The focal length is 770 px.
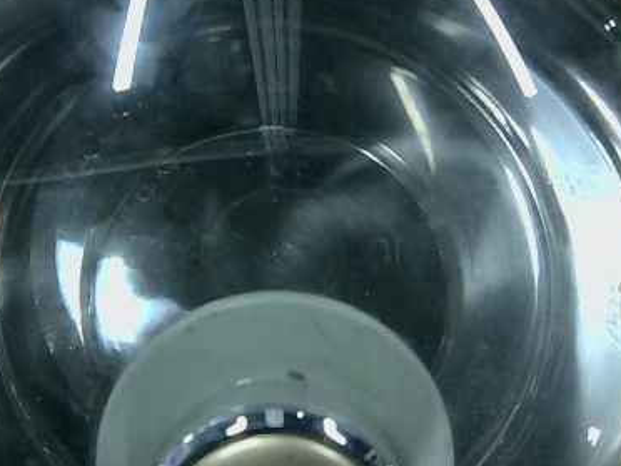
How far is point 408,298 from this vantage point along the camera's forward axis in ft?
0.864

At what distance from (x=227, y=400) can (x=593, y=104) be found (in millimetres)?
114

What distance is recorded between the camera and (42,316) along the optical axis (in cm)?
23.8

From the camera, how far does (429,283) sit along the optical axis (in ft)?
0.855

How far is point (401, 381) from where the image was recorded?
150mm

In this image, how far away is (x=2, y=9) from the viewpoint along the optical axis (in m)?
0.169

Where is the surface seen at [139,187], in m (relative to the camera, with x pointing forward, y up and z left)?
(0.247, 0.015, 0.055)

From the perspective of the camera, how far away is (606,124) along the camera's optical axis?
0.187m

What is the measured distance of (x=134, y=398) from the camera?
0.151 meters

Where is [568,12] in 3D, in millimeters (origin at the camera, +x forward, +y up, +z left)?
(173, 49, -58)

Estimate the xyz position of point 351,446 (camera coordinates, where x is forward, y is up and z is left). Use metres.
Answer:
(0.128, -0.035, -0.007)

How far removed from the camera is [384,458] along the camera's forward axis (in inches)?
5.19

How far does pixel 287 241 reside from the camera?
0.258 meters
